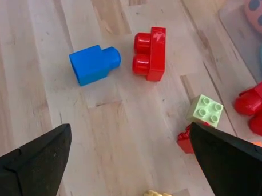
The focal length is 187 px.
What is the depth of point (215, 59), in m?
0.271
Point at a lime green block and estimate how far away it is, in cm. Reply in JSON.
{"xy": [205, 110], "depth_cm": 22.5}
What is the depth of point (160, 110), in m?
0.240
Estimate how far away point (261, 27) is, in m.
0.236
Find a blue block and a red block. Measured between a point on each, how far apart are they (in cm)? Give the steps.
Blue block: at (93, 63), depth ≈ 21.5 cm
Red block: at (151, 46), depth ≈ 23.0 cm
Difference in the image plane ≈ 7.3 cm
Depth difference = 23.0 - 21.5 = 1.5 cm
Total distance = √(difference in the image plane² + depth difference²) = √(7.3² + 1.5²) = 7.5 cm
